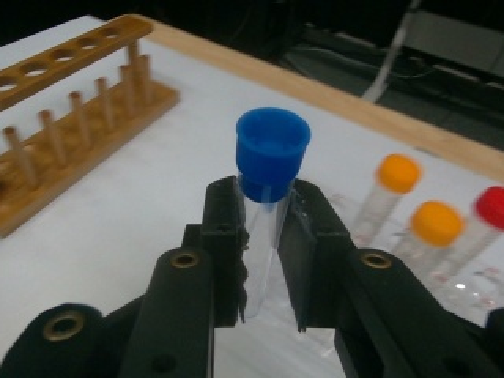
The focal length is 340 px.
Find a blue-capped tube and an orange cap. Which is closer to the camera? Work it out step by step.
Blue-capped tube: pixel (271, 129), depth ~ 7.5 cm
Orange cap: pixel (399, 170), depth ~ 17.8 cm
Depths: 7.5 < 17.8
Closer: blue-capped tube
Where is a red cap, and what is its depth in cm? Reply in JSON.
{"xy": [503, 208], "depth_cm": 15.8}
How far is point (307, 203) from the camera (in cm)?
9.0
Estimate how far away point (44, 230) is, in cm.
27.5
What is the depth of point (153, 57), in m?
0.48
